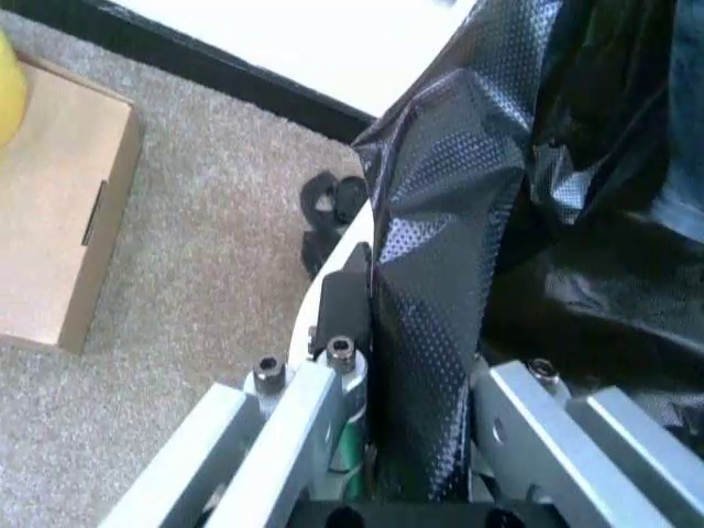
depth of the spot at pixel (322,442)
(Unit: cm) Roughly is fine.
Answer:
Approx. 8cm.
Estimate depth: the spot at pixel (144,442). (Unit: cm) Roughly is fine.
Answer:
Approx. 33cm.
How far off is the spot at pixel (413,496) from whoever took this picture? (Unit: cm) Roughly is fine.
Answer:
Approx. 9cm.
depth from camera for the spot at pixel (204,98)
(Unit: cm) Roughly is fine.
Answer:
Approx. 44cm.
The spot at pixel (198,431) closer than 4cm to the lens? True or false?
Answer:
False.
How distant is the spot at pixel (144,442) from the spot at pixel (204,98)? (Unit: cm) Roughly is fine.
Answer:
Approx. 30cm.
